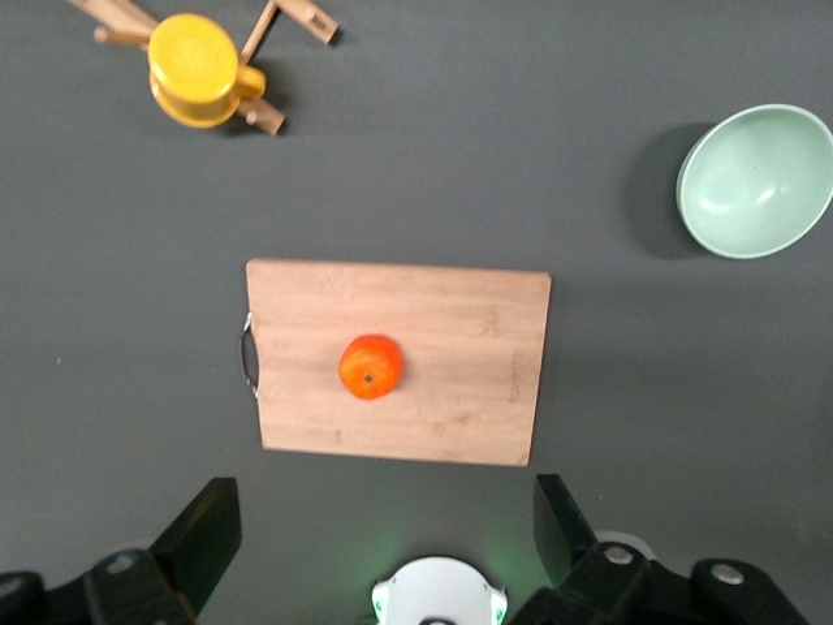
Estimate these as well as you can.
Question: Based on this photo, does the orange seen at [371, 363] appear right of the end effector?
Answer: No.

Question: Using the wrist camera's axes, express the position of the cutting board seen at [466, 326] relative to the orange seen at [371, 363] as left/right, up/down and forward/back distances. Give it in cm. A rough figure will do.
Answer: 10 right, 4 up and 4 forward

